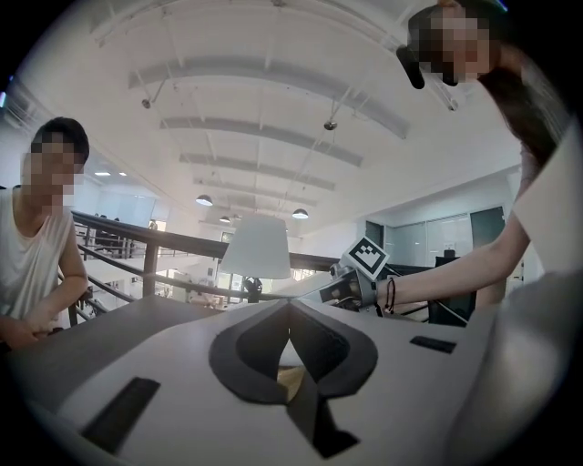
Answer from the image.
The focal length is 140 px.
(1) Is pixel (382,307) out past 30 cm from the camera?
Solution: No.
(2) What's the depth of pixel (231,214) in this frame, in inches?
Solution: Looks like 251.9 in.
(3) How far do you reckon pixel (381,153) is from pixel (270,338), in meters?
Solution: I get 3.737 m.
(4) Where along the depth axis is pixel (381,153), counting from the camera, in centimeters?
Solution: Around 255.5 cm.
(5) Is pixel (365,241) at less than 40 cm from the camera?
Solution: Yes.
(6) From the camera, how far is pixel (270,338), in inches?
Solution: That's 3.1 in.
